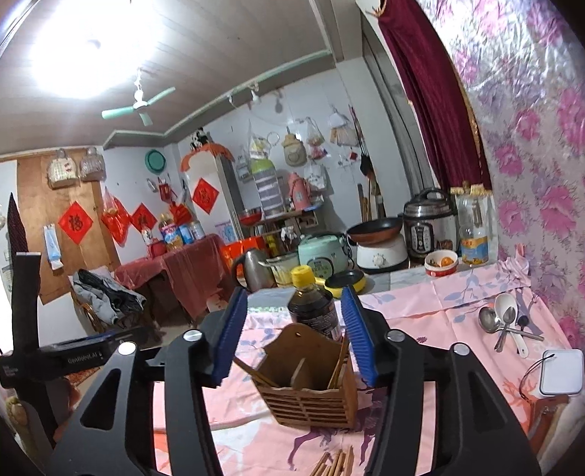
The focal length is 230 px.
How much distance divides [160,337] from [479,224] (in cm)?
253.3

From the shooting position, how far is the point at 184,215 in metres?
2.89

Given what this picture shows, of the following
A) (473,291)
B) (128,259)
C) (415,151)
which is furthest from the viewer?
(128,259)

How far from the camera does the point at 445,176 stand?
850 mm

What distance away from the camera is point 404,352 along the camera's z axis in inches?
2.42

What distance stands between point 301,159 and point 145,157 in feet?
7.05

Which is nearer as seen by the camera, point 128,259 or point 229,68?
point 229,68

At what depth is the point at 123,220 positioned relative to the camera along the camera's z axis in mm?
2132

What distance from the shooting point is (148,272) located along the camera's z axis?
162.4 cm

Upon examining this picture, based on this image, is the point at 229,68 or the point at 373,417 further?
the point at 229,68

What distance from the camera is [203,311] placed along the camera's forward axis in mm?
1884

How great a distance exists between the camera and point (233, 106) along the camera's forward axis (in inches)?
96.35

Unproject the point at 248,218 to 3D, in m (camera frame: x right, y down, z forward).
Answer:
(-0.449, -0.192, 2.291)

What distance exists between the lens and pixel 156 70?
1234mm

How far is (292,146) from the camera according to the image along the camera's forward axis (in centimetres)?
242.5

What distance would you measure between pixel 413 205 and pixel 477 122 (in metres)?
0.49

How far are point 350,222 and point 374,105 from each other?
51.48 inches

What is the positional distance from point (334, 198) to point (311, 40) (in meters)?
1.69

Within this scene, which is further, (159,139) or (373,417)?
(159,139)

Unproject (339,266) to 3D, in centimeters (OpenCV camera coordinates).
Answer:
(20.0, 12.0, 95.6)

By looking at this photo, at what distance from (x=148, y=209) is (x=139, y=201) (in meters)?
0.17

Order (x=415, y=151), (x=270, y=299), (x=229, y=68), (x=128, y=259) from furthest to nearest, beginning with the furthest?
(x=128, y=259), (x=415, y=151), (x=229, y=68), (x=270, y=299)

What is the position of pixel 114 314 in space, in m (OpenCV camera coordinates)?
(-1.357, 0.591, 1.296)
